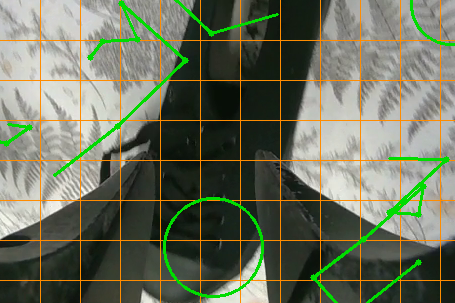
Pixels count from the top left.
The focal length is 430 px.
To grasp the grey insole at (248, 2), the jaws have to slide right.
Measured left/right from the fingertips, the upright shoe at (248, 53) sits 2.5 cm right.
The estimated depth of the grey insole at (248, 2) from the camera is 25.0 cm.
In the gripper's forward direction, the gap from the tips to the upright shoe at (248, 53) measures 10.5 cm.
